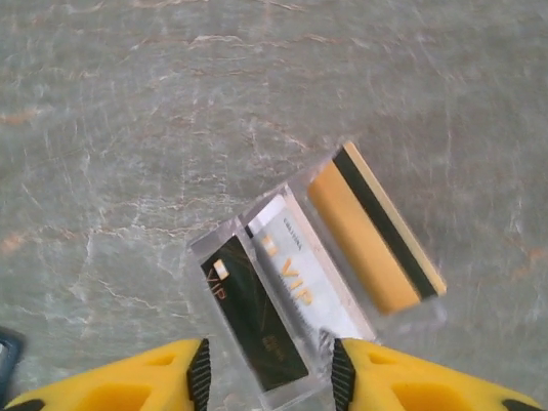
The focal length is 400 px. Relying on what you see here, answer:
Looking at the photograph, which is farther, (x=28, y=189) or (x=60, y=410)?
(x=28, y=189)

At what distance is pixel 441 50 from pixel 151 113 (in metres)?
0.221

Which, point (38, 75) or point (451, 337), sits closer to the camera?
point (451, 337)

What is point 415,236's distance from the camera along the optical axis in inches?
10.37

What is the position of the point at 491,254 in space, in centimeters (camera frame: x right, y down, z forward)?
(13.9, 3.2, 25.6)

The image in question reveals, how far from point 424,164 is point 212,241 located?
15.2cm

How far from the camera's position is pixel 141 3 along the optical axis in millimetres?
327

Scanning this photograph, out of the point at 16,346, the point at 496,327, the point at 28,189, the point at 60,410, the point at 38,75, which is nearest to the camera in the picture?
the point at 60,410

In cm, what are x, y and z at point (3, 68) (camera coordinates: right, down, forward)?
(-22.4, -11.3, 32.6)

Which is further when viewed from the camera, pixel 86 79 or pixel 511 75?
pixel 86 79

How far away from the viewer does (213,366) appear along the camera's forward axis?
25.6 centimetres

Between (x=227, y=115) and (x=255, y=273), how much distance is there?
0.128 meters

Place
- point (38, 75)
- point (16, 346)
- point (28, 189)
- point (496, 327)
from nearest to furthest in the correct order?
point (496, 327), point (16, 346), point (28, 189), point (38, 75)

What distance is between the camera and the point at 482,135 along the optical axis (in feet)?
0.902

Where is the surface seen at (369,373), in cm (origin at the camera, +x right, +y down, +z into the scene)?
(1.7, 3.0, 7.2)

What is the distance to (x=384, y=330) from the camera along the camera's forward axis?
25.1 centimetres

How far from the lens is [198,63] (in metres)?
0.309

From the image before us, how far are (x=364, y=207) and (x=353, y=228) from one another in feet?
0.046

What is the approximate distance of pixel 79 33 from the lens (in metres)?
0.326

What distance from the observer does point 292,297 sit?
21.5 cm

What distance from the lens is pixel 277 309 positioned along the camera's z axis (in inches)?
8.70

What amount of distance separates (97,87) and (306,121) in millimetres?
167

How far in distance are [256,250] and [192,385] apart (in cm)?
14.6
